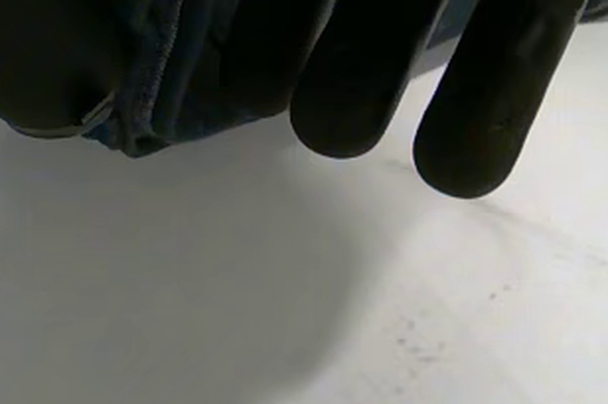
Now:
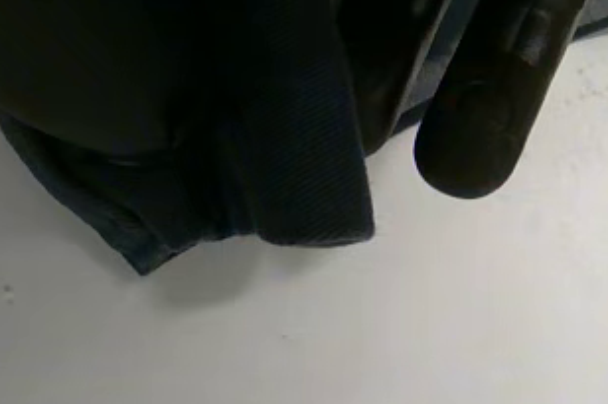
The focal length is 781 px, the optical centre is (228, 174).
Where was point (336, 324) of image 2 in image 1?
out of view
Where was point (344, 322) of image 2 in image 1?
out of view
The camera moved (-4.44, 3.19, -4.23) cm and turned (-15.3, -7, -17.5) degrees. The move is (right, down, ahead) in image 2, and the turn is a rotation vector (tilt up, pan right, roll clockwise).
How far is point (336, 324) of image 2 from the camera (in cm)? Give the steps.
In image 1: out of view, so can't triangulate
Depth by eye ≈ 15.2 cm
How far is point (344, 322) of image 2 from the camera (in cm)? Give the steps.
In image 1: out of view, so can't triangulate
Depth by eye ≈ 15.3 cm
